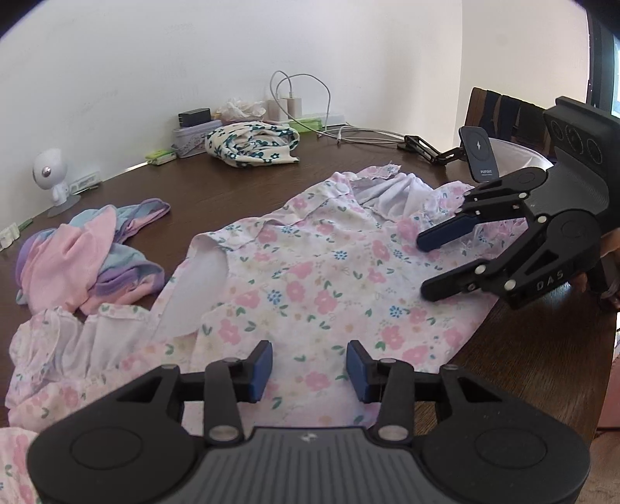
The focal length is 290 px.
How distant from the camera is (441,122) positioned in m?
1.01

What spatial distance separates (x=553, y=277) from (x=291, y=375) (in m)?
0.16

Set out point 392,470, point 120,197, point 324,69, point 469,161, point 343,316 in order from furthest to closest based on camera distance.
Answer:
1. point 324,69
2. point 120,197
3. point 469,161
4. point 343,316
5. point 392,470

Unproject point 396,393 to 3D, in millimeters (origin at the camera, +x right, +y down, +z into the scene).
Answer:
(26, 34, 80)

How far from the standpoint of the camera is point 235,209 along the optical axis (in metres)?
0.32

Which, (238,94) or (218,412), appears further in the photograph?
(238,94)

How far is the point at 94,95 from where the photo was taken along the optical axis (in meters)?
0.38

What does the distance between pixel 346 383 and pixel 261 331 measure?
60 mm

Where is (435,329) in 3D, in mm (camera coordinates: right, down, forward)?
(85, 33, 179)

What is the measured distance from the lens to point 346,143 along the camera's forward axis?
549 millimetres

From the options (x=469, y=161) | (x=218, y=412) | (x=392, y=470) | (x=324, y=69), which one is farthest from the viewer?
(x=324, y=69)

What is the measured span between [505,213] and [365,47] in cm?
80.0

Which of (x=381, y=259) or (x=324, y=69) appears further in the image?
(x=324, y=69)

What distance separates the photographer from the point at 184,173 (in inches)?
17.58

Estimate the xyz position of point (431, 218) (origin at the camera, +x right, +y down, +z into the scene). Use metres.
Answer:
(0.121, -0.062, 0.266)

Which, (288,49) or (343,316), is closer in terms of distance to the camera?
(343,316)

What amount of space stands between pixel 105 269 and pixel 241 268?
13.3cm

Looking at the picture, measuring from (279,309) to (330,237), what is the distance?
0.10m

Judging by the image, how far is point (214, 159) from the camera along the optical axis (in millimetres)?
493

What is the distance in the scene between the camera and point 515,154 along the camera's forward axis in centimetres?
58.2

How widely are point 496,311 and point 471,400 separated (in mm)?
150

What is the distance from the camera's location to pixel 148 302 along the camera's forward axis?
0.21 m

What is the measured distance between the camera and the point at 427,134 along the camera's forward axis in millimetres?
1009
